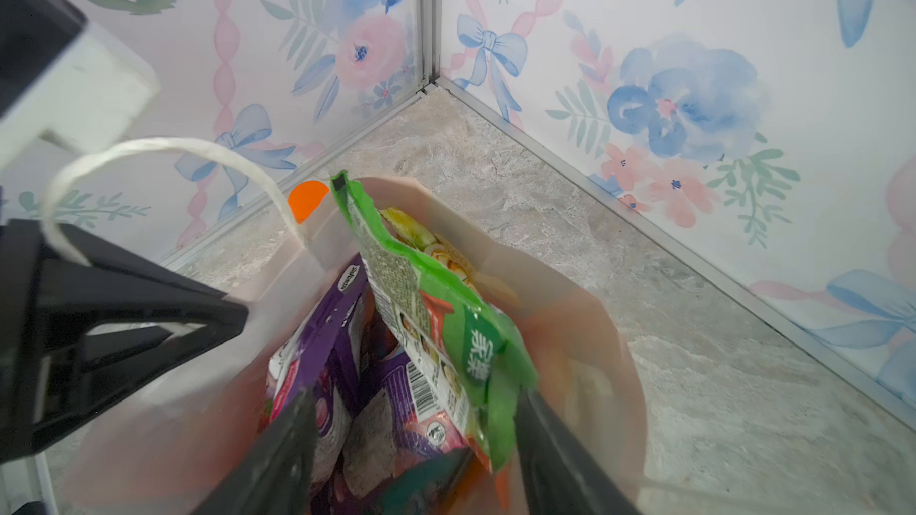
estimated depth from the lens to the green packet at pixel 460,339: 0.13 m
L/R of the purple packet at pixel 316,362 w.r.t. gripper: left
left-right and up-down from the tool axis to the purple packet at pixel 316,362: left by 0.06 m, then down by 0.07 m
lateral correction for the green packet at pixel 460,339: right by 0.02 m
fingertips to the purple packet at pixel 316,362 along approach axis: 0.08 m
